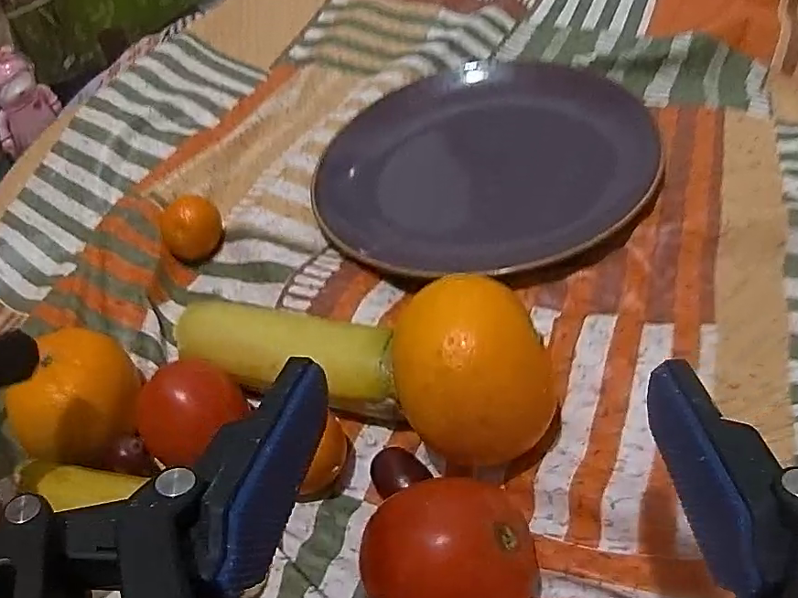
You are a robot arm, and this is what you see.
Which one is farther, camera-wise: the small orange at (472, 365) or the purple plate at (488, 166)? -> the purple plate
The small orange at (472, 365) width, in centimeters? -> 4.8cm
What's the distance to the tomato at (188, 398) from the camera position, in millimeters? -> 175mm
